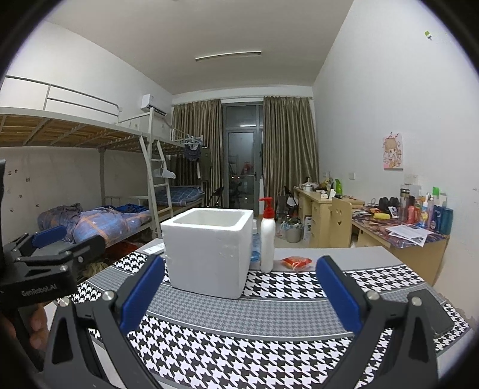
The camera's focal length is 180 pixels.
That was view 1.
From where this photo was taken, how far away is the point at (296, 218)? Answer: About 2.71 m from the camera.
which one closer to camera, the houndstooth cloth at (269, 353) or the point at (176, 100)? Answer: The houndstooth cloth at (269, 353) is nearer.
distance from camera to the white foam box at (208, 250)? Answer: I'd say 0.34 m.
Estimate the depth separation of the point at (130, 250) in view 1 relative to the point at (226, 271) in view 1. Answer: Roughly 1.34 m.
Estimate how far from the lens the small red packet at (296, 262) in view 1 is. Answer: I'd say 0.47 m.
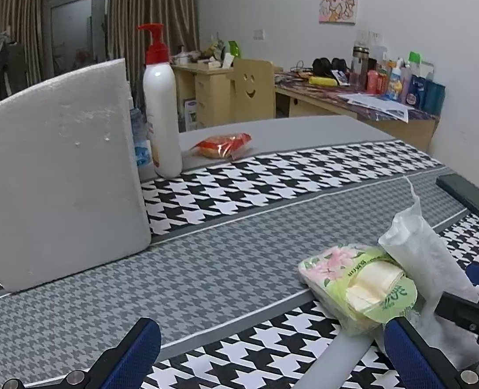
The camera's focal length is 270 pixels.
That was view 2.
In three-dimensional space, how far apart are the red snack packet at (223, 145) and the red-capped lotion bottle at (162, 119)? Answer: About 0.11 m.
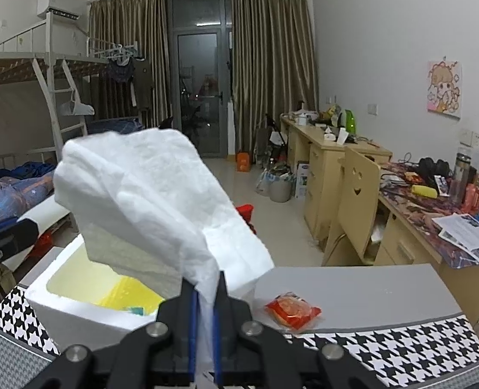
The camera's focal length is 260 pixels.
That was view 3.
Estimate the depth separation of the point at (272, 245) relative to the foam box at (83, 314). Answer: by 1.71 m
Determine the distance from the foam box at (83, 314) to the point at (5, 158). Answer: Somewhere around 2.59 m.
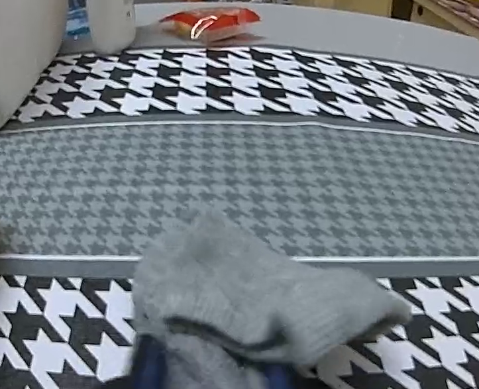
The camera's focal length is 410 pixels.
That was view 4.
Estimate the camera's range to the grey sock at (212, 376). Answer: Roughly 0.10 m.
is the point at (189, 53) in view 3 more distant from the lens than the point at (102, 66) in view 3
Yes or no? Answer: Yes.
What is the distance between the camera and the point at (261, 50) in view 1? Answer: Around 2.28 m.
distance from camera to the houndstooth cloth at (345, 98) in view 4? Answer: 0.27 m from the camera.
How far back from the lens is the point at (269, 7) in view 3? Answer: The point at (269, 7) in view 3 sits about 2.98 m away.
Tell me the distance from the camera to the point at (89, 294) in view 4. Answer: I'd say 0.14 m.
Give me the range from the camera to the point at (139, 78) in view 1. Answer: Somewhere near 2.55 m.
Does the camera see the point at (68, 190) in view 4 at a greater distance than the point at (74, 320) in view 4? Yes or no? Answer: Yes.
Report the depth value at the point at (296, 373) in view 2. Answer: 0.13 m.
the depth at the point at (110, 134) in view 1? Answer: Close to 1.42 m.
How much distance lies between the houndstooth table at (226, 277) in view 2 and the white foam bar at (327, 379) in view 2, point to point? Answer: I'd say 0.11 m.
